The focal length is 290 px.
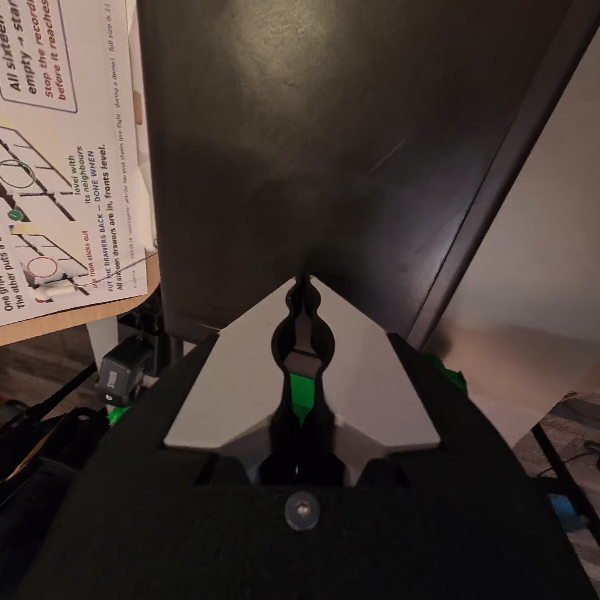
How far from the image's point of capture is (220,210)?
0.145 m

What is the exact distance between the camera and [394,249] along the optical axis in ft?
0.446

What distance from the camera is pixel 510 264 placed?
331mm

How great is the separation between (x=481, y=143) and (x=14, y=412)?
2772mm

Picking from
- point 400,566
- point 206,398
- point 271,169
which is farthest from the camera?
point 271,169

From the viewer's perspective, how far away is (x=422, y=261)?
0.136m

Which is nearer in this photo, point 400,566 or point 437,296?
point 400,566

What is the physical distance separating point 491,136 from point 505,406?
1.498 ft

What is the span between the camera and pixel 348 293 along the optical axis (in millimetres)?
152

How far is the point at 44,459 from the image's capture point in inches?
37.00

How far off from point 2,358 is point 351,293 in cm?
240.4

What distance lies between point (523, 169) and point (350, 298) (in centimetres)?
27.2

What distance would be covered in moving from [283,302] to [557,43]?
0.409ft

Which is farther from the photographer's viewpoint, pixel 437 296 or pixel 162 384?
pixel 437 296

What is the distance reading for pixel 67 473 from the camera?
0.898 metres

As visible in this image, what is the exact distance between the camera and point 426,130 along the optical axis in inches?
4.42

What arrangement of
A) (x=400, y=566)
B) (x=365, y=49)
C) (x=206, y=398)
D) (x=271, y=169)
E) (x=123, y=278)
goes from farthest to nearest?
(x=123, y=278) > (x=271, y=169) > (x=365, y=49) > (x=206, y=398) > (x=400, y=566)

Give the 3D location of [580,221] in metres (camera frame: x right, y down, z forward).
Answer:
(0.294, -0.082, 0.297)

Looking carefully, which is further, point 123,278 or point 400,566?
point 123,278

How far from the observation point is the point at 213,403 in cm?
7.3

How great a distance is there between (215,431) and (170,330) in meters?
0.141

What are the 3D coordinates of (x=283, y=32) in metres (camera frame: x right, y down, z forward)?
(-0.006, -0.097, 0.109)

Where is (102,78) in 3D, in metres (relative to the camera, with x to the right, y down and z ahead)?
(-0.125, -0.140, 0.191)
